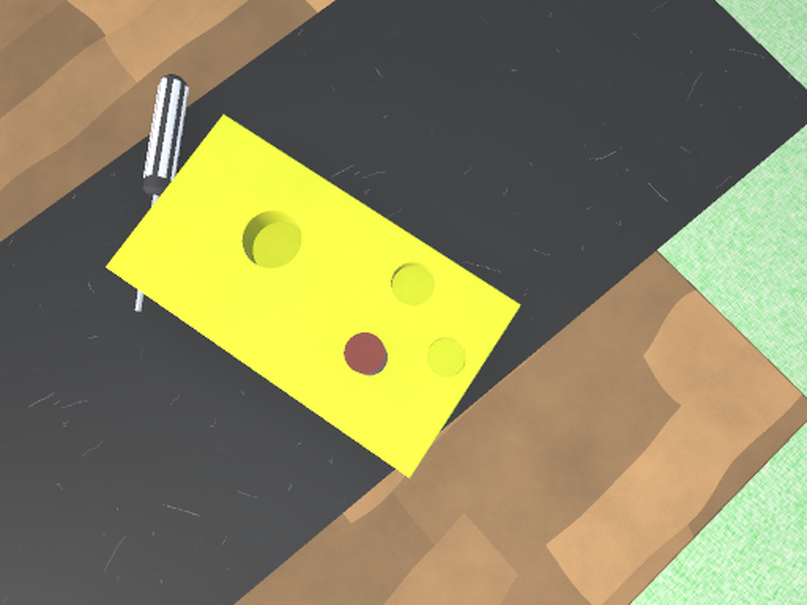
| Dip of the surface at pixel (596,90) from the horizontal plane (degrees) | 0 |
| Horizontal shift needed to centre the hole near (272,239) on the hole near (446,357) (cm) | 10.2 |
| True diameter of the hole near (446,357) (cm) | 1.8 |
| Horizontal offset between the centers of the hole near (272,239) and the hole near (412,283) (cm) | 7.2 |
